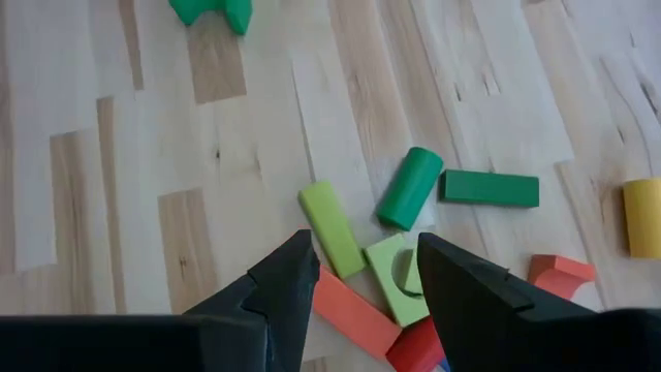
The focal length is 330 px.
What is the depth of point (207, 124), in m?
0.290
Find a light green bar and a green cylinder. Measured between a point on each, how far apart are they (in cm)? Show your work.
Light green bar: at (333, 227), depth ≈ 25.8 cm
Green cylinder: at (409, 187), depth ≈ 25.0 cm
Offset in the image plane ≈ 6.5 cm
Depth offset = 25.8 - 25.0 = 0.8 cm
Distance = sqrt(offset in the image plane^2 + depth offset^2) = sqrt(6.5^2 + 0.8^2) = 6.5 cm
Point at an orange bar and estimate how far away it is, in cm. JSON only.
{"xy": [352, 310], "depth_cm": 24.6}
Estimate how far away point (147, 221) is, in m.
0.276
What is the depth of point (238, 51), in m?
0.302
